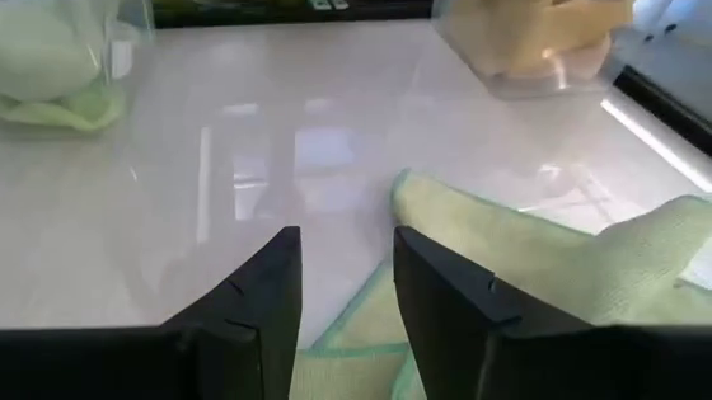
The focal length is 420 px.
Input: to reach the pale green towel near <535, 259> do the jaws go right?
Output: Yep.
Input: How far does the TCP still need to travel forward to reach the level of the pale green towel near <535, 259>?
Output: Around 0.134 m.
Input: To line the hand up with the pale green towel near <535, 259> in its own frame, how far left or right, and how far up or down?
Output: Right 0.134 m / down 0.089 m.
